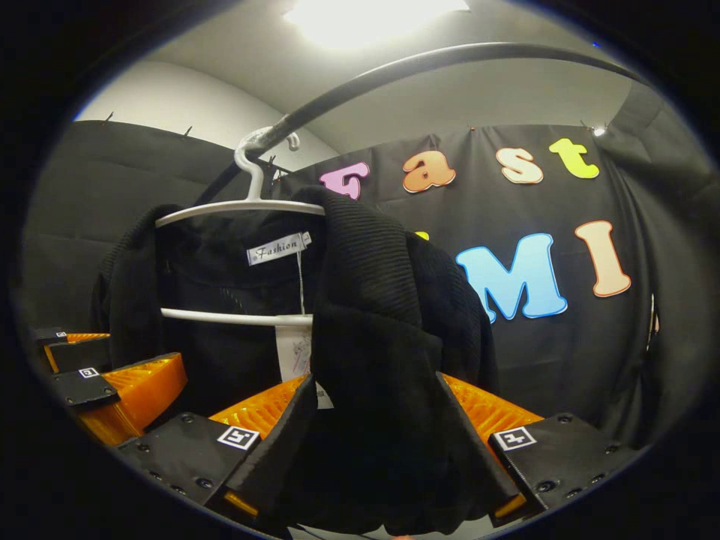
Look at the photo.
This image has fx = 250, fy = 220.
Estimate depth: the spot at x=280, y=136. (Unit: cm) Somewhere near 17.3 cm.
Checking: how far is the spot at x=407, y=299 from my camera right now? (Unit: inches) It's roughly 5.3 in from the lens.
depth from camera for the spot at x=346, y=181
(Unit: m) The spot at x=346, y=181 sits about 1.148 m away.
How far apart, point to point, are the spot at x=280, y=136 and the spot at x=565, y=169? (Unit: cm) They're about 105.8 cm apart.
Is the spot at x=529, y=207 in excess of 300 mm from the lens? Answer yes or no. Yes.
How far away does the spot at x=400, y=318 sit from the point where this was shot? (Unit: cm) It's 12.8 cm away.
